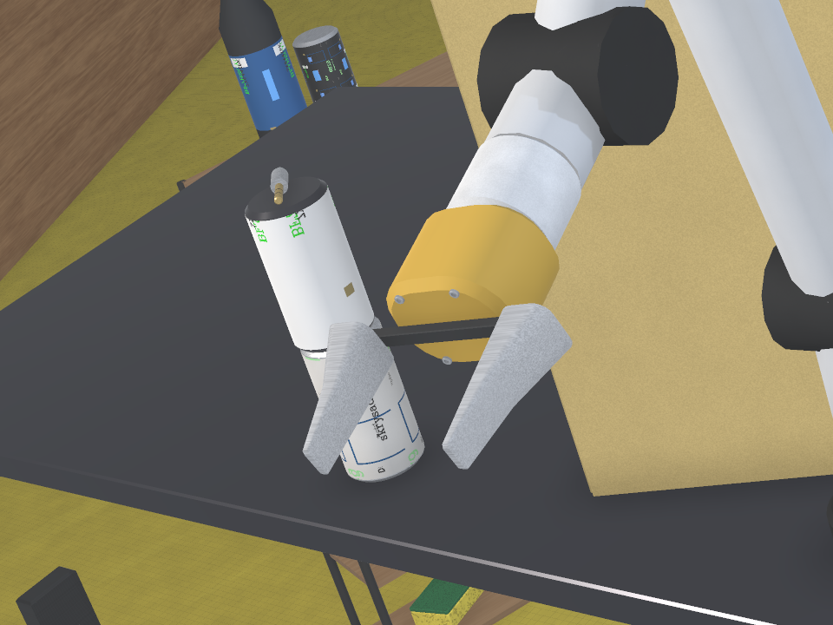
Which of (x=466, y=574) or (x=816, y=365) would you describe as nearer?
(x=816, y=365)

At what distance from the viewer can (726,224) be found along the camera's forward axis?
1.35 m

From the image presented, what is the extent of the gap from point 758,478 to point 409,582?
1.82 m

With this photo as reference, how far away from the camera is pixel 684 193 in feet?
4.41

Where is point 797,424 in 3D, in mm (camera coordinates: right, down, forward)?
(263, 77, 1405)

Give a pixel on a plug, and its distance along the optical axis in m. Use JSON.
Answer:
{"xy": [278, 184], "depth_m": 1.530}

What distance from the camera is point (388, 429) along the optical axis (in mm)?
1591

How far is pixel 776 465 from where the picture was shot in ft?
4.68

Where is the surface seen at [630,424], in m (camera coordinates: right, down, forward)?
(0.152, 0.079, 1.448)

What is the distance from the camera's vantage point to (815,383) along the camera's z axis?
4.543ft

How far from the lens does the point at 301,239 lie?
151.6 centimetres

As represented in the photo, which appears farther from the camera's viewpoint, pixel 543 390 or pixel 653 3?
pixel 543 390

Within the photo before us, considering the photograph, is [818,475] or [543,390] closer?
[818,475]

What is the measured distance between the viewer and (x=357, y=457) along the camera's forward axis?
1.60 m

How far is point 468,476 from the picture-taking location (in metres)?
1.58

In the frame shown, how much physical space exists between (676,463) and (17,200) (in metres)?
3.94

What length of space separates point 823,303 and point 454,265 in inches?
13.56

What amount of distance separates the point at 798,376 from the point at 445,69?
155.6cm
